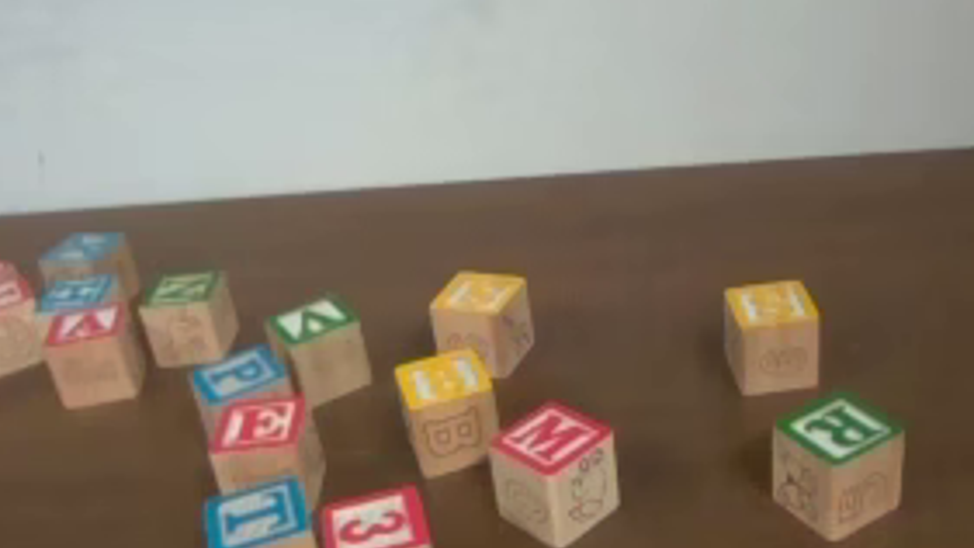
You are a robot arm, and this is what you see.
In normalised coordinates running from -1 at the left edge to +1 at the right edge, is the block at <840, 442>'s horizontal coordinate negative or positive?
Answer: Positive
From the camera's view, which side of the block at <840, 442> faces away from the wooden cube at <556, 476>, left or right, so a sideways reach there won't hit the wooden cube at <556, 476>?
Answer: Right
